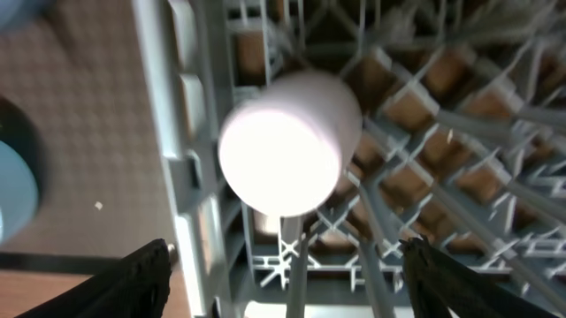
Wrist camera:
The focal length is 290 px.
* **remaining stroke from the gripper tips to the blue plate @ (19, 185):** 6 in
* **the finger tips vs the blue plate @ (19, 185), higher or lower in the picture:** Lower
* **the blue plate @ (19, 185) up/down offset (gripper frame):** 2 in down
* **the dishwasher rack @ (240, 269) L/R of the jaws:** Left
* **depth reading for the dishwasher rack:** 10 in
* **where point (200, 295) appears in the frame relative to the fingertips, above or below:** Below
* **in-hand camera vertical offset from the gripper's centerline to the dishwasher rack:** 5 in down
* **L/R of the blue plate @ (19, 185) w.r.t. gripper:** Left
